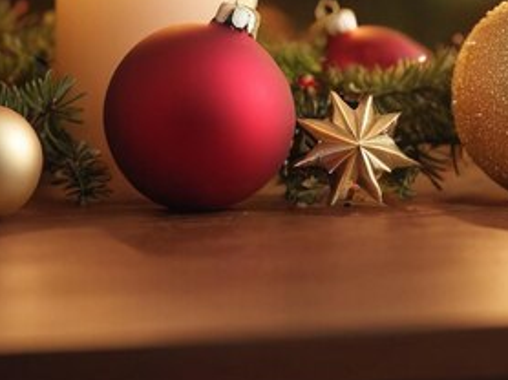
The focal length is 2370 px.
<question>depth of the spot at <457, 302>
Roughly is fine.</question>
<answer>Estimated at 28 in.</answer>
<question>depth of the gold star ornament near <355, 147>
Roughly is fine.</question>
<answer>Estimated at 33 in.</answer>
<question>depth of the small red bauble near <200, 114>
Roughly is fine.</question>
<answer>Estimated at 32 in.</answer>
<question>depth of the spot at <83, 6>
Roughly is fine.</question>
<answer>Estimated at 35 in.</answer>
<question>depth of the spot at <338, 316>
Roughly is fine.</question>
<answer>Estimated at 27 in.</answer>
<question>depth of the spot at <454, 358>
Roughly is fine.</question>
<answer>Estimated at 27 in.</answer>
